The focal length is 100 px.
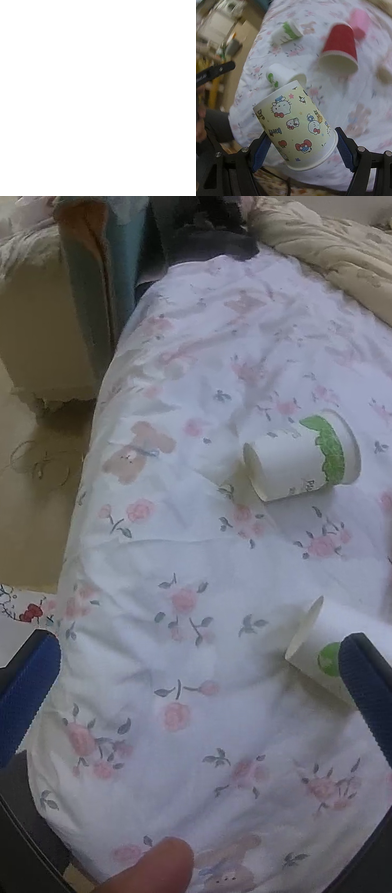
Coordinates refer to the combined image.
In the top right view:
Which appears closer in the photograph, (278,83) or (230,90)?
(278,83)

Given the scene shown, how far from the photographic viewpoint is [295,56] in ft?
0.905

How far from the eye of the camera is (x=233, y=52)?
126.8 cm

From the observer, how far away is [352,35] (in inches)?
6.91

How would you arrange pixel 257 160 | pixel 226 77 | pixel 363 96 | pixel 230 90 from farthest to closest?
pixel 226 77 → pixel 230 90 → pixel 363 96 → pixel 257 160

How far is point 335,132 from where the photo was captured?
9.6 centimetres

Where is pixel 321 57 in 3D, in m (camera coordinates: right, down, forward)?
(0.052, -0.078, 0.181)

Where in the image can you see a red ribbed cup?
(339, 46)

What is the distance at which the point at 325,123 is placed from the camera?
9.0cm

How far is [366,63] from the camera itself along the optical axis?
0.198 meters

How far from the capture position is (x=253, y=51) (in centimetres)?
32.2

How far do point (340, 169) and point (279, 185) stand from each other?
0.238 m

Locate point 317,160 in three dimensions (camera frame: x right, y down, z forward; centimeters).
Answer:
(2.0, 5.4, 7.5)

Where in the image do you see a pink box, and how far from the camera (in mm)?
[359, 23], 176 mm

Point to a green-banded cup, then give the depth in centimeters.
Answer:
(285, 34), 25.2 centimeters

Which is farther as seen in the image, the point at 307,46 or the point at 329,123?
the point at 307,46

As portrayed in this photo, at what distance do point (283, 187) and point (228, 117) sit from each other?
30.3 cm

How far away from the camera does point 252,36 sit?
1209mm

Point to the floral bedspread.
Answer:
[382,108]

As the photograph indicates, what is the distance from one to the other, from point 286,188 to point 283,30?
49.8 centimetres

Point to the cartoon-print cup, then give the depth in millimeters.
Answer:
[294, 129], 76 millimeters

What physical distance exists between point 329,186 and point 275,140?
8.86 inches
